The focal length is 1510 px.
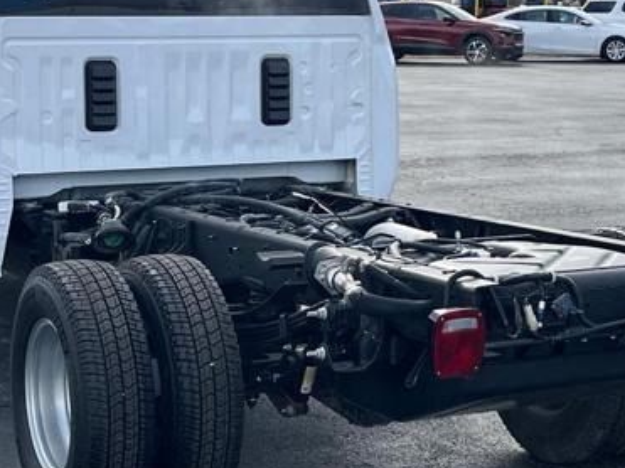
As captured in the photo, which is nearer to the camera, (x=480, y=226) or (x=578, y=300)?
(x=578, y=300)

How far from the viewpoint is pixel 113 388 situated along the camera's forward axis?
4491 mm

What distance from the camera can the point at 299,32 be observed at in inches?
261

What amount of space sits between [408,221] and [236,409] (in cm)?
153

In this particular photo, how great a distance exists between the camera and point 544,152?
15.9 m

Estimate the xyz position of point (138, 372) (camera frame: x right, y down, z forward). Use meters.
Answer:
(-0.52, 0.42, 4.54)

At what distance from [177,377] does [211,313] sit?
0.74ft

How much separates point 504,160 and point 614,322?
35.6 ft

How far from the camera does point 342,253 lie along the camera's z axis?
4.67m

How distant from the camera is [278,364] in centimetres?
484

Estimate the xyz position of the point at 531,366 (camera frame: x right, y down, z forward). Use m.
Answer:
(0.63, 0.38, 4.34)

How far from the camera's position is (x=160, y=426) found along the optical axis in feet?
15.2

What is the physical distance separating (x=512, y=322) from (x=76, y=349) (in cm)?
132

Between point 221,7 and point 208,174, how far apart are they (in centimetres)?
73

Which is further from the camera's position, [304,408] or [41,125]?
[41,125]

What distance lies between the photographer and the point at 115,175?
6.35 meters

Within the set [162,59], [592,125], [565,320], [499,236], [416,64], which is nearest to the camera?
[565,320]

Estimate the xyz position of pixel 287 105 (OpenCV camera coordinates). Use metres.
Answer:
(-0.11, -0.57, 6.62)

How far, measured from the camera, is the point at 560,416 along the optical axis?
5481mm

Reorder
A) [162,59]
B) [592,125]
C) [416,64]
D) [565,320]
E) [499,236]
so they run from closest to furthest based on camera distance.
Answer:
[565,320] < [499,236] < [162,59] < [592,125] < [416,64]

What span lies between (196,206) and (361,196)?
1.02 meters

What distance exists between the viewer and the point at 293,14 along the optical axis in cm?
664

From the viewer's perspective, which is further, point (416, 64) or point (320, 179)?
point (416, 64)
